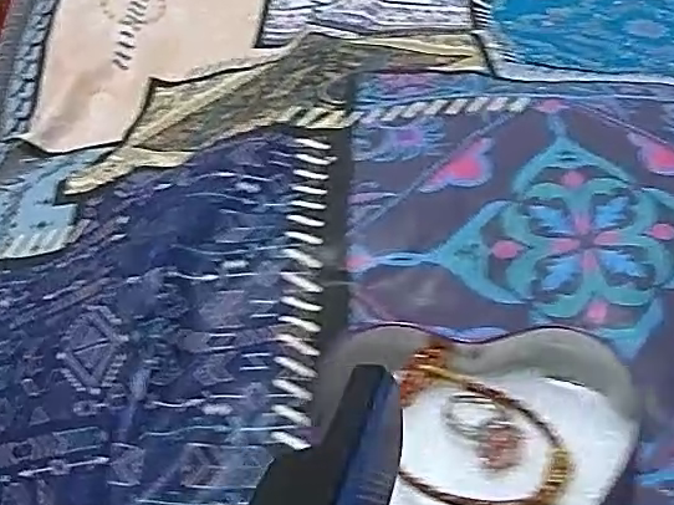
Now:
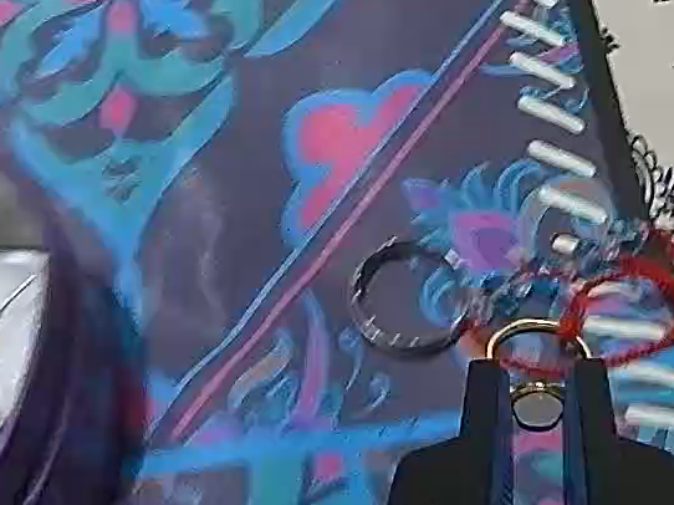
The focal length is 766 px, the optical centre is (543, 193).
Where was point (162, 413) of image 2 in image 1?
[648, 457]
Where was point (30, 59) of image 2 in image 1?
[535, 279]
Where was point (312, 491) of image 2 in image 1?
out of view
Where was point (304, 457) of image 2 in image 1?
out of view
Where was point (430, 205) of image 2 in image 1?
out of view
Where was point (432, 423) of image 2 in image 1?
out of view
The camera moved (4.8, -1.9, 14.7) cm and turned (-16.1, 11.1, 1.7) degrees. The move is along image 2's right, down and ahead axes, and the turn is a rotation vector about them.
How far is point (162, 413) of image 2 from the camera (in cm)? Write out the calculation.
Match in image 1: (648, 457)
Lens distortion: too large to triangulate
Estimated depth ≈ 10.8 cm
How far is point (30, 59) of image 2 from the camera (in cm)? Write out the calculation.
Match in image 1: (535, 279)
Lens distortion: too large to triangulate
Estimated depth ≈ 13.1 cm
